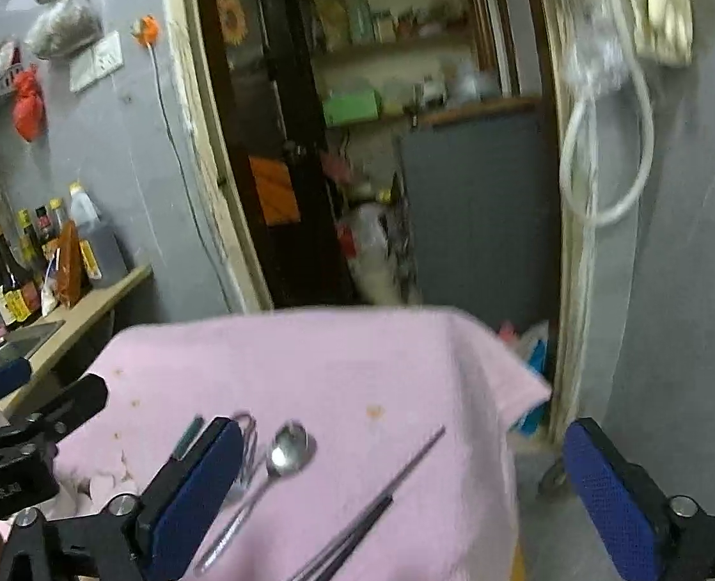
The distance between the lens and point [300, 61] is 56 in.
The distance from the camera to point [298, 253] minus the distance to point [568, 578] comes out to 40 in.
For point [657, 166] versus point [570, 496], closer to the camera is point [657, 166].
The z-distance from the camera to point [628, 429] is 28 in.
The z-distance from the camera to point [427, 489] is 9 in.
The distance from point [570, 496] to point [657, 166] is 32 in.
